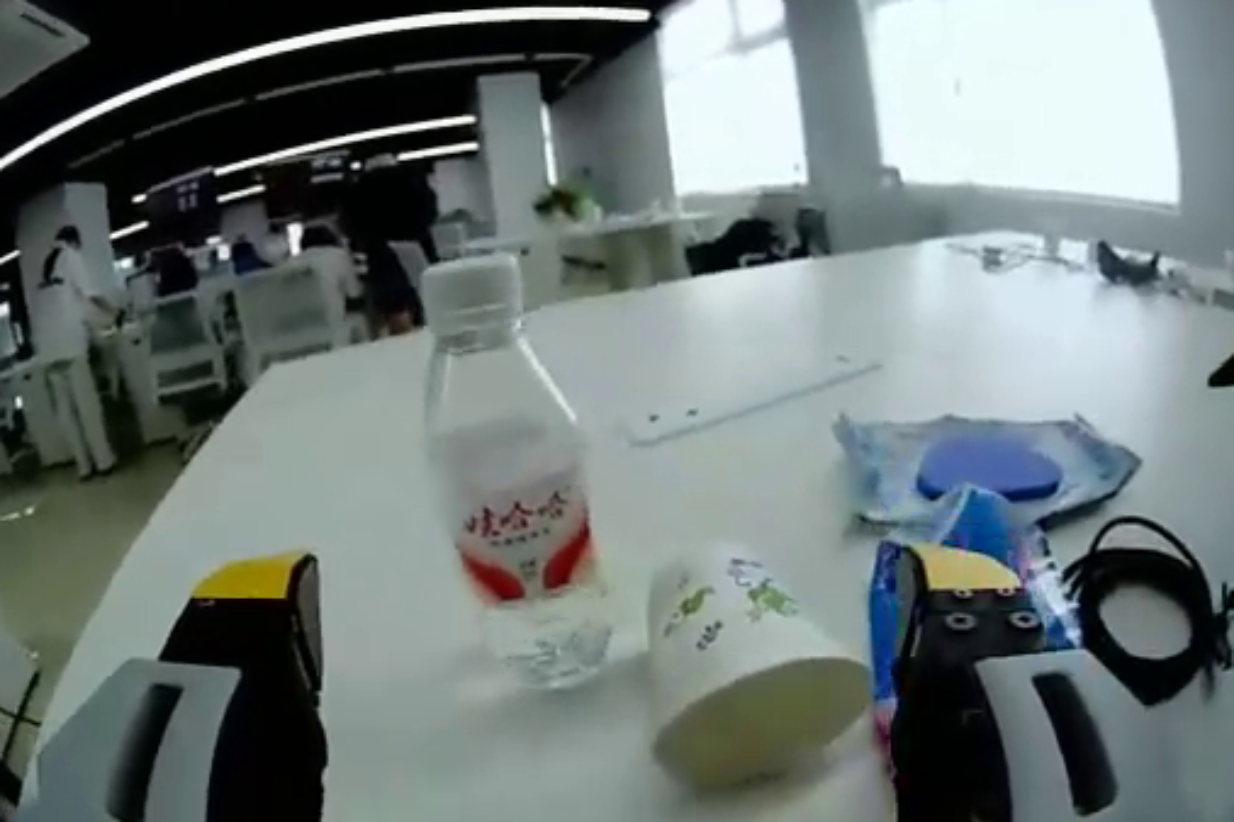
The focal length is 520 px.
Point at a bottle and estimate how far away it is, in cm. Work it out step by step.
Location: (505, 441)
Opposite edges: (439, 488), (581, 457)
Span in the image = √((581 − 439)² + (488 − 457)²) = 145 px
Physical span ≈ 4.6 cm
Depth = focal length × physical span / span in the image = 520 × 4.6 / 145 = 16.5 cm
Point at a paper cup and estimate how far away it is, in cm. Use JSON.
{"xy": [753, 689], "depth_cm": 11.5}
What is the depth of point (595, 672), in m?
0.19
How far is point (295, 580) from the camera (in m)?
0.09
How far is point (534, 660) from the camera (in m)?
0.17
